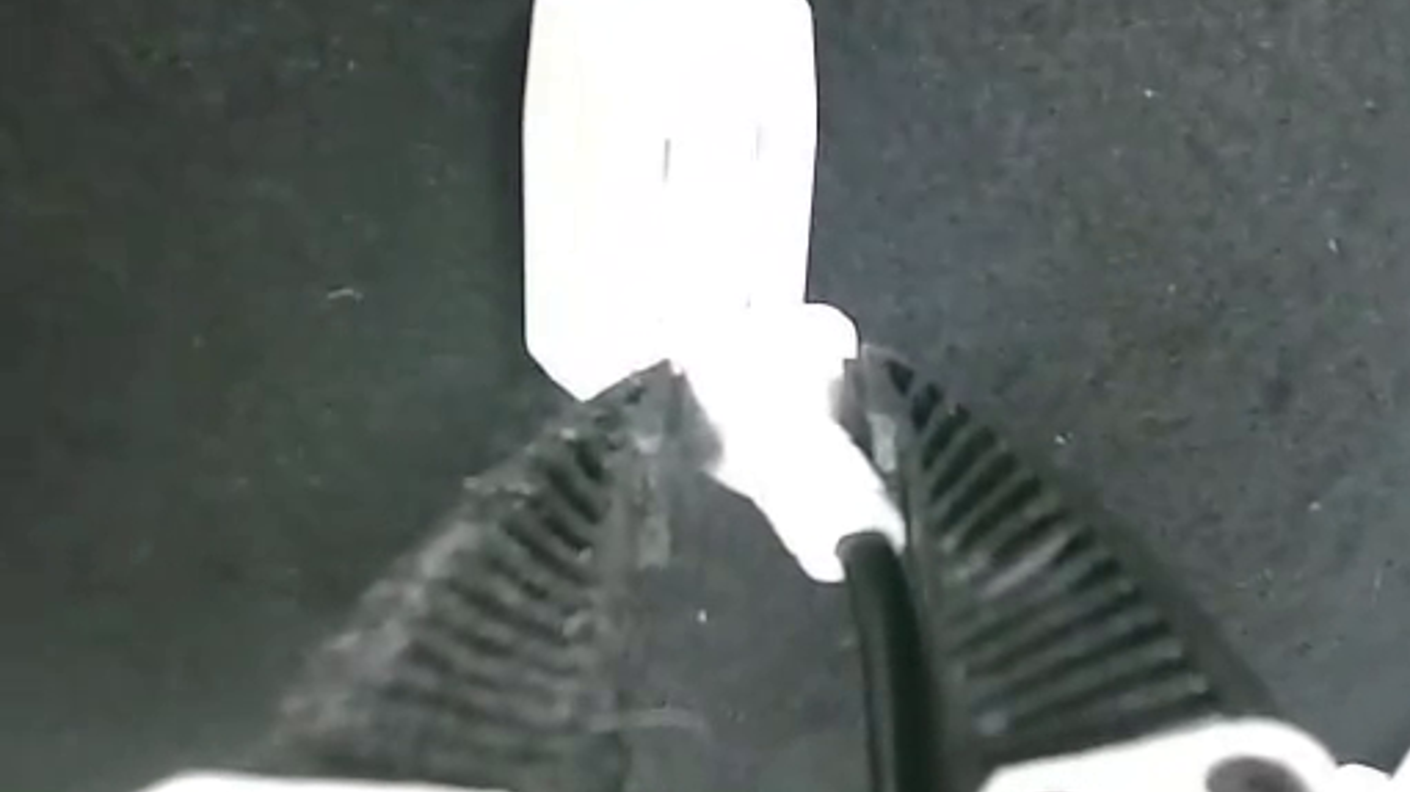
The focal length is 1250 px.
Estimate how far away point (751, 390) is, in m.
0.13
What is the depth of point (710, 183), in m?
0.14
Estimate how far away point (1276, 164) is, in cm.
16.4
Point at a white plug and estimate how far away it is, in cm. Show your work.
Location: (671, 62)
Edges: (525, 153), (812, 153)
Span in pixels = 812 − 525 = 287 px
Real span ≈ 3.4 cm
Distance = focal length × real span / span in pixels = 1250 × 3.4 / 287 = 14.8 cm
